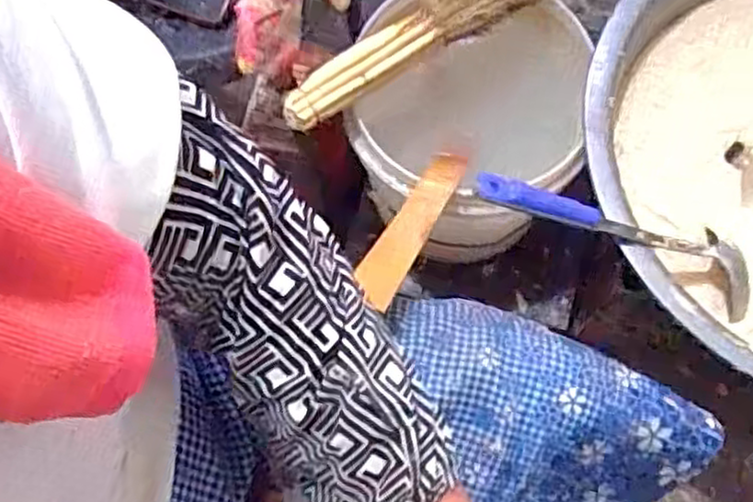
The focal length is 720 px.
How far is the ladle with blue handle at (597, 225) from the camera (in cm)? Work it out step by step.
Edge pixels: (478, 175), (748, 307)
True span ~ 26.6 cm
Span in the image = sqrt((748 - 478)**2 + (307 - 175)**2) = 301 px
Distance from the camera = focal length * true span / span in the image = 720 * 26.6 / 301 = 63.6 cm
